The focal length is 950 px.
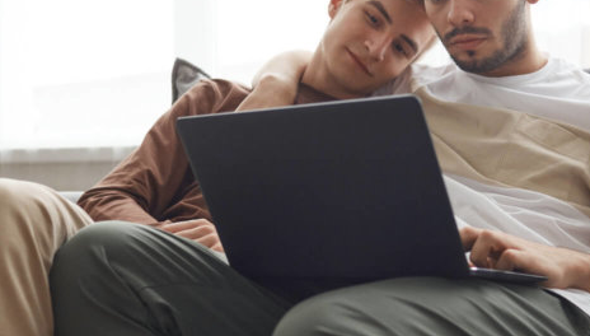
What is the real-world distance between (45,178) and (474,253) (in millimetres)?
1869

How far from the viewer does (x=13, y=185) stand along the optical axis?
1380 mm

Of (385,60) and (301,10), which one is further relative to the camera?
(301,10)

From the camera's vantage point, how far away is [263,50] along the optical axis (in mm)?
2765

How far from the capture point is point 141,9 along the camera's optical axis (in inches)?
118

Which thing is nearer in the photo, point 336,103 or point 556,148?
point 336,103

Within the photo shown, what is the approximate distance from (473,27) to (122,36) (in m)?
1.54

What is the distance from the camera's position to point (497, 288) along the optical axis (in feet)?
4.26

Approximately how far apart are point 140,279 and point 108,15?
6.15 feet

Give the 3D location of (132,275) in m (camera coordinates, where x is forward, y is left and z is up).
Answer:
(1.33, 0.22, -0.15)

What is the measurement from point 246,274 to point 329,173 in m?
0.32

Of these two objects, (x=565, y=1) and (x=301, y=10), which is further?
(x=301, y=10)

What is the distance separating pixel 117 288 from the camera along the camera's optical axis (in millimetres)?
1310

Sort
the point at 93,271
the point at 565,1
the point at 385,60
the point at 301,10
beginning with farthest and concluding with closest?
the point at 301,10 → the point at 565,1 → the point at 385,60 → the point at 93,271

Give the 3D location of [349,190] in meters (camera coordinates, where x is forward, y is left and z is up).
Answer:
(1.15, -0.07, -0.03)

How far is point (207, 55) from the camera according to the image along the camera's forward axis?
2830 mm

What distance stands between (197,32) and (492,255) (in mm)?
1700

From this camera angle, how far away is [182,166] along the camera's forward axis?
6.33 feet

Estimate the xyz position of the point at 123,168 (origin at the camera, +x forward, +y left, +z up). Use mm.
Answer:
(1903, 339, -1)

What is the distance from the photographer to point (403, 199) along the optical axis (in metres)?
1.14

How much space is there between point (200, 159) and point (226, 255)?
0.18 metres

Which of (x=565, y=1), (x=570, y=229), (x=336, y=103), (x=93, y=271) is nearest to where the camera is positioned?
(x=336, y=103)

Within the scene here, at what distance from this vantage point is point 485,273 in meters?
1.25
